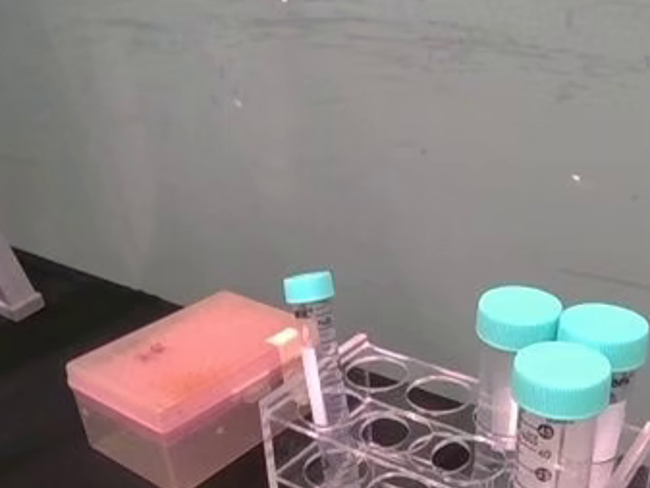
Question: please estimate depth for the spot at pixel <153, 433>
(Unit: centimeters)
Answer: 37.6 cm.

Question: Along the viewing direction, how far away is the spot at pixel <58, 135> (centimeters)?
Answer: 112.6 cm.

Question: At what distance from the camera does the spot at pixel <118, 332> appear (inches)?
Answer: 22.0 in.

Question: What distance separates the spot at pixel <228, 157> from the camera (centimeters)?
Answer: 91.5 cm.

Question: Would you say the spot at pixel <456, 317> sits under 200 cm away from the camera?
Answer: Yes.

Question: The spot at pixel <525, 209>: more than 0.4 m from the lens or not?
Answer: Yes.

